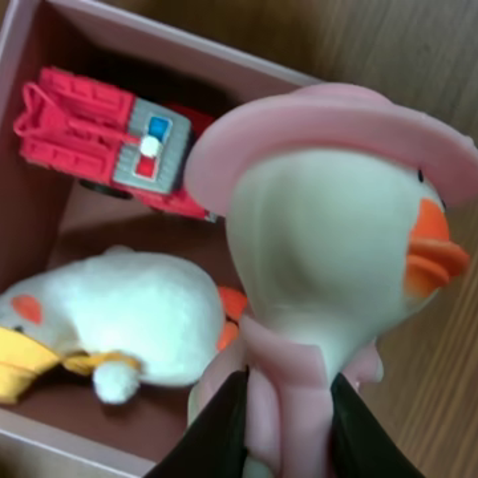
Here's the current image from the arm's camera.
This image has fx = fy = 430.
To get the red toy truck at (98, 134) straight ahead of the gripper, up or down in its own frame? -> up
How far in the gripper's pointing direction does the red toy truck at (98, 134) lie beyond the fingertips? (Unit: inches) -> approximately 5.1in
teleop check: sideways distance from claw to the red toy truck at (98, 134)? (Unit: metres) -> left by 0.088m
